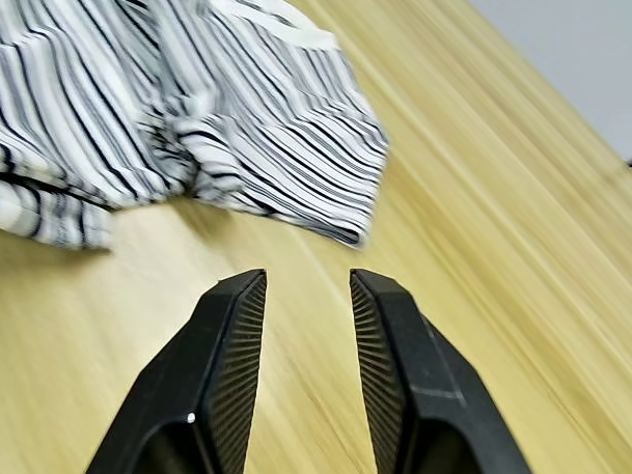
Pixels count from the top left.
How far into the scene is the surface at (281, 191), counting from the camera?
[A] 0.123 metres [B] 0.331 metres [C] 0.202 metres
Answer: C
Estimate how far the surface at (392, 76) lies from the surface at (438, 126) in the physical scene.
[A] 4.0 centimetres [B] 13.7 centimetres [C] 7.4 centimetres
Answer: C
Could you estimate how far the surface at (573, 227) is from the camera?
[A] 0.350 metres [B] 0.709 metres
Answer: A
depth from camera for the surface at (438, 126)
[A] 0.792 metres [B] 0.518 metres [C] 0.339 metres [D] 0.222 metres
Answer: C
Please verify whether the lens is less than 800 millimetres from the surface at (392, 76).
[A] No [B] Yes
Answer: B
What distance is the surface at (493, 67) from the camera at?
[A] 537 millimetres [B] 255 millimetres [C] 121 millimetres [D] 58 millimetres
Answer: A
